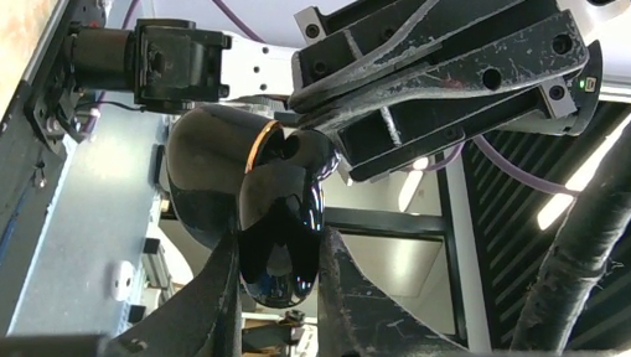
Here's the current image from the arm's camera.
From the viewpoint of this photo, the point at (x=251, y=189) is thirteen centimetres away.
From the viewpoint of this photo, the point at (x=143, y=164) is eighty-seven centimetres away.
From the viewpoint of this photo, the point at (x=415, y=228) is four hundred fifty-two centimetres away.
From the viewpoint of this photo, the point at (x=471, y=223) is four hundred sixty-six centimetres away.
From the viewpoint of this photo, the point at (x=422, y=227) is four hundred fifty-five centimetres away.
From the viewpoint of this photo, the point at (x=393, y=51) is seventeen centimetres away.
